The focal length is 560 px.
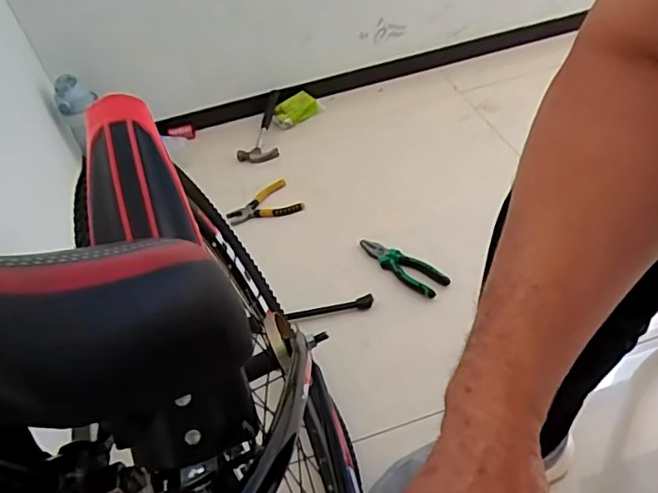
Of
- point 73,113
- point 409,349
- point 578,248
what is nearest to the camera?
point 578,248

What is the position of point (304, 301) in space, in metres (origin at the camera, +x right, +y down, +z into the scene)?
(-0.041, 0.095, 0.951)

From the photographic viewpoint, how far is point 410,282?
3.219 ft

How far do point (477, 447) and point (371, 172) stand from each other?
3.477 feet

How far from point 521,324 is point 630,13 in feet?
0.534

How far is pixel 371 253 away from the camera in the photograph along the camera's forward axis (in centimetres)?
103.1

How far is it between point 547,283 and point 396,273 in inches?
28.39

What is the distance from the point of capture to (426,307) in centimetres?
94.2

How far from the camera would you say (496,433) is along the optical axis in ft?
0.835

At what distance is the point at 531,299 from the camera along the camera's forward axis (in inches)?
10.85

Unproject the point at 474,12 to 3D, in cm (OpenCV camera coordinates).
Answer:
(40.4, -64.7, 156.9)

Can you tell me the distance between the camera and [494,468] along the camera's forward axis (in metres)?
0.246

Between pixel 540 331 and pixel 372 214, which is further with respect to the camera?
pixel 372 214

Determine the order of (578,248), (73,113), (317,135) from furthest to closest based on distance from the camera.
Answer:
1. (317,135)
2. (73,113)
3. (578,248)

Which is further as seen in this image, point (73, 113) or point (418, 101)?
point (418, 101)

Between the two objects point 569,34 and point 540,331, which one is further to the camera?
point 569,34

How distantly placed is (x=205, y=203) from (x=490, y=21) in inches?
47.36

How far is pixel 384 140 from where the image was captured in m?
1.340

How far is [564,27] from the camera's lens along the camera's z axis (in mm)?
1402

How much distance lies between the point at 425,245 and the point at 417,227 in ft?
0.149

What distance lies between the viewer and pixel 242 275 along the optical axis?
0.786 m

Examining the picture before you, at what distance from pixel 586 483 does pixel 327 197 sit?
74.7 cm

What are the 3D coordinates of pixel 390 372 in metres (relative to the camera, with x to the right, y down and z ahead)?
(0.097, 0.198, 0.863)
